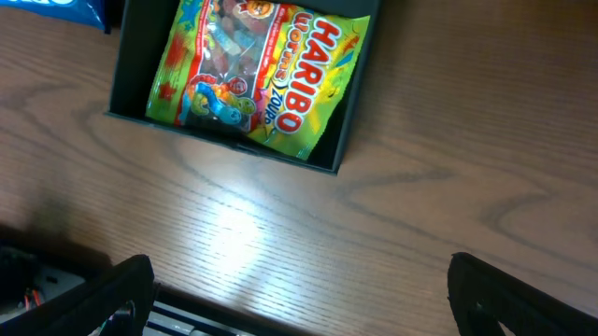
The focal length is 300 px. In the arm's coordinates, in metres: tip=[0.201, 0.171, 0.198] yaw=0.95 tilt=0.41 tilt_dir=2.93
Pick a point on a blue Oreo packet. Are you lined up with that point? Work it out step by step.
Blue Oreo packet: at (88, 17)
Going straight down, the gripper lands at: (332, 190)
Error right in the picture ≈ -0.246 m
Error up in the picture ≈ 0.172 m
Picture right, in the arm's axes = (cos(yaw), sin(yaw)) = (cos(0.95), sin(0.95)) = (0.582, 0.813)
Picture up, in the arm's axes = (-sin(yaw), cos(yaw)) = (-0.813, 0.582)
Move = error right × picture right + error up × picture up = -0.246 × (0.582, 0.813) + 0.172 × (-0.813, 0.582) = (-0.283, -0.100) m
Goal = tip + move = (0.201, 0.171) + (-0.283, -0.100) = (-0.082, 0.071) m
Length of the move = √((-0.283)² + (-0.100)²) = 0.300 m
Lined up (within 0.02 m)? 0.300 ≥ 0.02, so no
